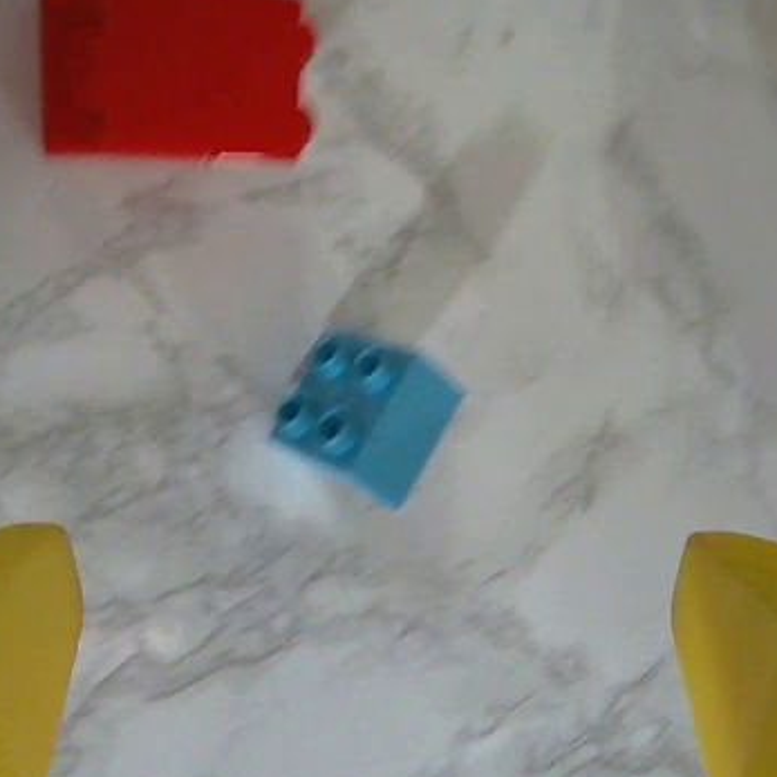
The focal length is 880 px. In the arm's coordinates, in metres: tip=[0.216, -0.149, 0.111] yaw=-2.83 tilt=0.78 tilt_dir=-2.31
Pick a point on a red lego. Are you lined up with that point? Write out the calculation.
Red lego: pixel (164, 63)
Going straight down, the gripper lands at: (45, 386)
Offset right in the picture ≈ 0.012 m
Offset up in the picture ≈ 0.060 m
Picture right, in the arm's axes = (cos(yaw), sin(yaw)) = (cos(-2.83), sin(-2.83)) = (-0.952, -0.307)
Picture up, in the arm's axes = (-sin(yaw), cos(yaw)) = (0.307, -0.952)
Move = offset right * picture right + offset up * picture up = 0.012 * (-0.952, -0.307) + 0.060 * (0.307, -0.952) = (0.007, -0.061) m
New position = tip + move = (0.216, -0.149) + (0.007, -0.061) = (0.223, -0.210) m
Distance to move = sqrt(0.007^2 + (-0.061)^2) = 0.061 m
Lined up (within 0.02 m)? 0.061 >= 0.02, so no
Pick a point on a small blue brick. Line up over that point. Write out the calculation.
Small blue brick: pixel (368, 410)
Going straight down, the gripper lands at: (45, 386)
Offset right in the picture ≈ 0.059 m
Offset up in the picture ≈ -0.010 m
Picture right, in the arm's axes = (cos(yaw), sin(yaw)) = (cos(-2.83), sin(-2.83)) = (-0.952, -0.307)
Picture up, in the arm's axes = (-sin(yaw), cos(yaw)) = (0.307, -0.952)
Move = offset right * picture right + offset up * picture up = 0.059 * (-0.952, -0.307) + (-0.010) * (0.307, -0.952) = (-0.059, -0.009) m
New position = tip + move = (0.216, -0.149) + (-0.059, -0.009) = (0.157, -0.158) m
Distance to move = sqrt((-0.059)^2 + (-0.009)^2) = 0.060 m
Lined up before the move (within 0.02 m)? 0.060 >= 0.02, so no
